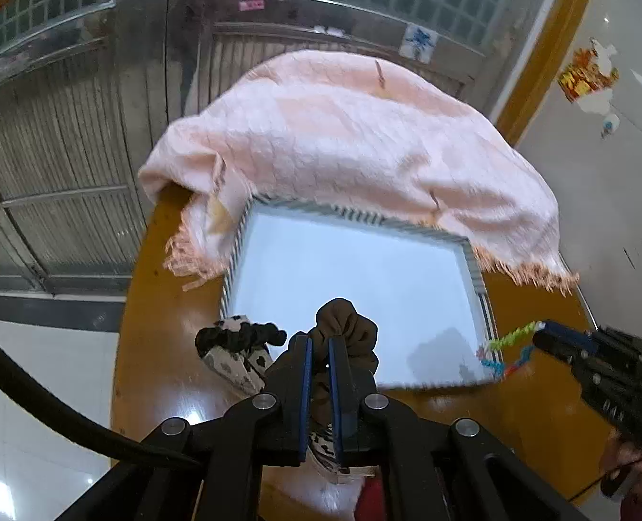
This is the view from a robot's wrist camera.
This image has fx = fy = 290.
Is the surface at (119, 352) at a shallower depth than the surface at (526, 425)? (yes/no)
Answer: yes
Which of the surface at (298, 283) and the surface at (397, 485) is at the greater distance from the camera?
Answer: the surface at (298, 283)
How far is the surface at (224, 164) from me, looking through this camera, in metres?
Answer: ~0.310 meters
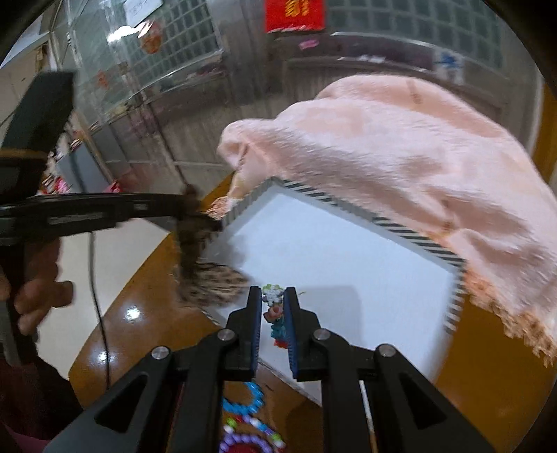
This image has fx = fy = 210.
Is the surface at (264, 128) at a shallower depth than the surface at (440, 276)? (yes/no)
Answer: no
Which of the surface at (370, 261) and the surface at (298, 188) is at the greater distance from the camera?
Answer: the surface at (298, 188)
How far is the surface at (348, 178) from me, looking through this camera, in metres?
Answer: ~0.290 meters
